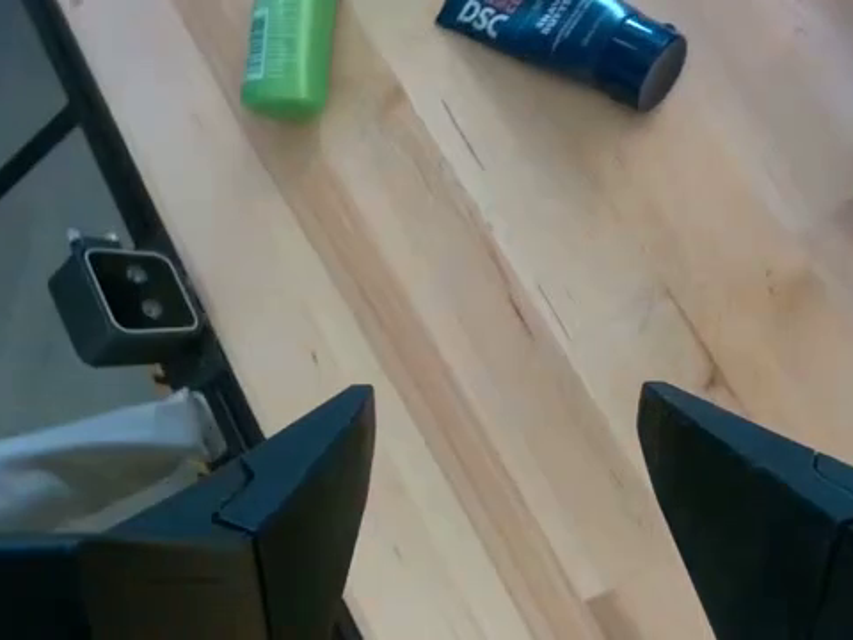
how much left or right till im lined up with the dark navy tube
Use millimetres.
I'd say 33 mm to the right.

In gripper-forward terms, how far away is the dark navy tube from the tips? Use millimetres.
Approximately 137 mm.

Vertical offset of the dark navy tube w.r.t. gripper axis, end-effector frame. Use millimetres.
Estimate: 78 mm up.

